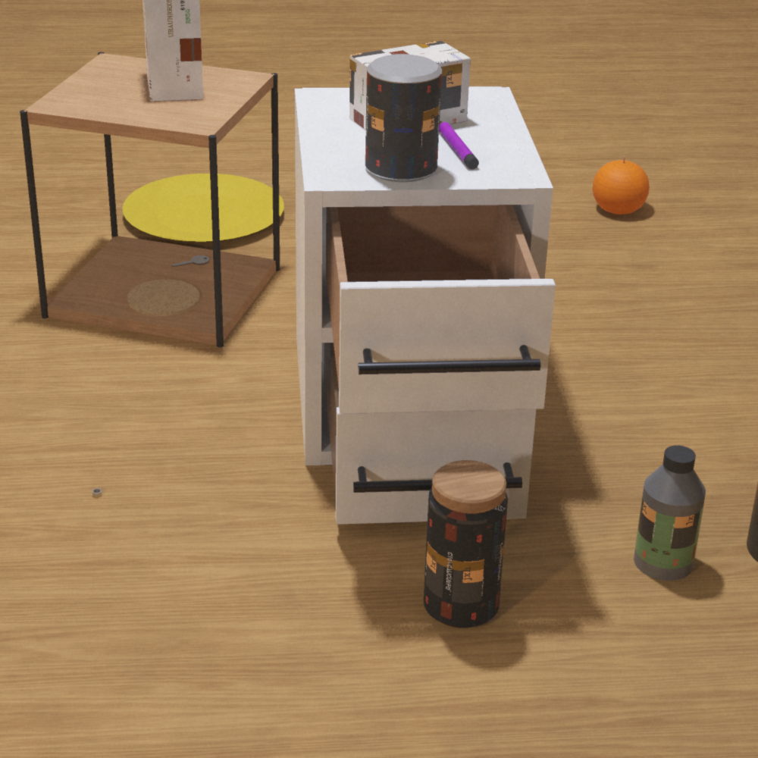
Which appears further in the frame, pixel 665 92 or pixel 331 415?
pixel 665 92

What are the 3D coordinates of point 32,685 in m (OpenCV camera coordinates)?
(-0.310, 0.275, 1.350)

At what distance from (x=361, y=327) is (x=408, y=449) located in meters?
0.170

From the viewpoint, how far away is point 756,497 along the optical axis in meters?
1.516

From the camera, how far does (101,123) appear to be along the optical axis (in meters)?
1.762

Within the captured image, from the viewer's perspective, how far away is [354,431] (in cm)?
147.6

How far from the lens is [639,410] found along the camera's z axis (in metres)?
1.768

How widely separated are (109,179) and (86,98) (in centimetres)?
23.7

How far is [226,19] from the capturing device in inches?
116.69

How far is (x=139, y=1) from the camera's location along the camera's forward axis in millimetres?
3046

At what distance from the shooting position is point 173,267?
201.8cm

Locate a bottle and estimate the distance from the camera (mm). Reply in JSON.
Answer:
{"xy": [670, 517], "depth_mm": 1459}

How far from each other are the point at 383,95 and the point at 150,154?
0.993 metres

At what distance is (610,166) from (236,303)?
0.623 meters

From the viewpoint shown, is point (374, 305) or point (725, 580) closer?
point (374, 305)

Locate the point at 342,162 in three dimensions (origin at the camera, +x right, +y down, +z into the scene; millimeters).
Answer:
(-37, -223, 1548)

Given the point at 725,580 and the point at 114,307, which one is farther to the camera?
the point at 114,307

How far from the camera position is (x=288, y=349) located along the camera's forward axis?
1870 mm

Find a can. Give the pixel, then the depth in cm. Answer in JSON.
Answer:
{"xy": [402, 117], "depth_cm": 146.9}
